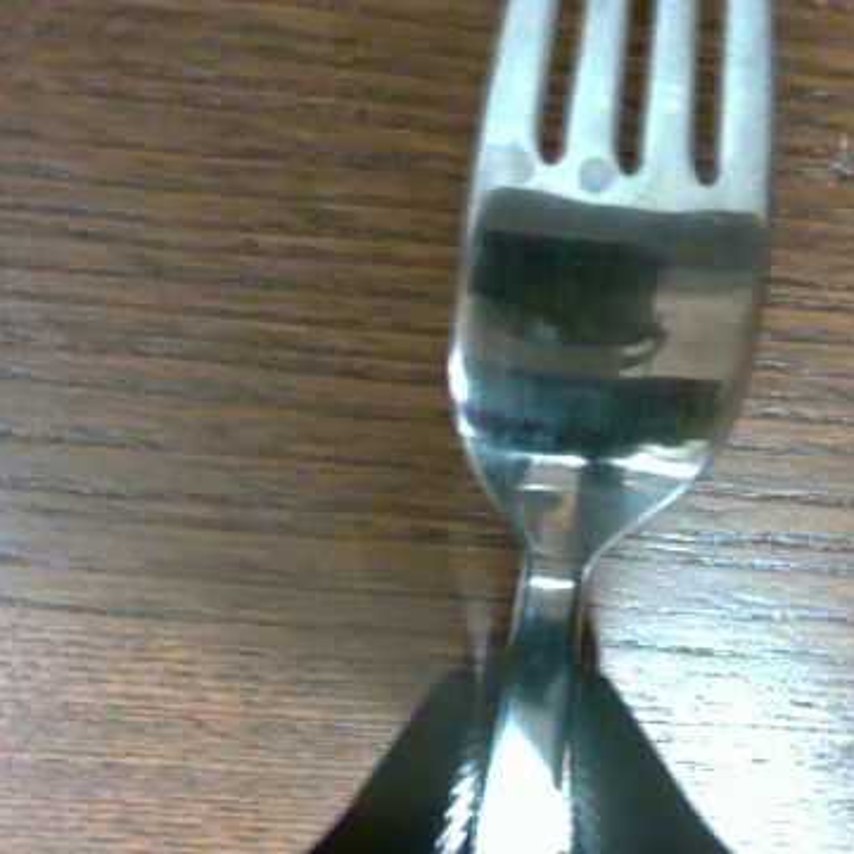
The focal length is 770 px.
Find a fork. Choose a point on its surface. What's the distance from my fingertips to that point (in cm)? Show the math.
Where the fingertips would meet: at (515, 706), depth ≈ 9.5 cm
Fork: at (610, 297), depth ≈ 7.9 cm
Forward = object depth − fingertip depth = 7.9 − 9.5 = -1.6 cm
Right of the fingertips ≈ 1.0 cm
Down from the fingertips ≈ -4.8 cm
Distance = √(forward² + right² + down²) = √((-1.6)² + 1.0² + (-4.8)²) = 5.2 cm
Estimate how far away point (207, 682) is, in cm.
9.5
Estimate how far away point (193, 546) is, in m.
0.090
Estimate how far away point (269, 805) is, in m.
0.101
